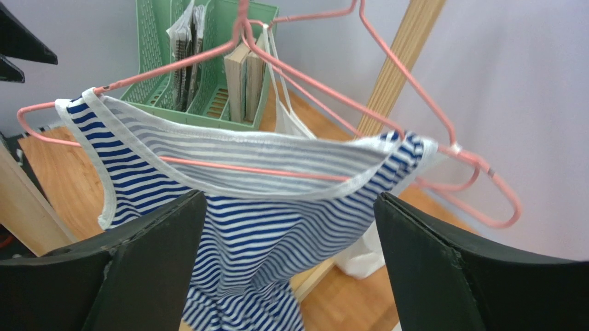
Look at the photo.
The camera sees the surface at x=131, y=290 at a depth of 8 cm.
Measured point to point, the surface at x=440, y=108 and the surface at x=528, y=113 are 16 cm apart.
Looking through the camera, the surface at x=112, y=274 is about 7 cm away.
The straight-line distance between the surface at x=112, y=274 and the surface at x=550, y=153 is 71 cm.
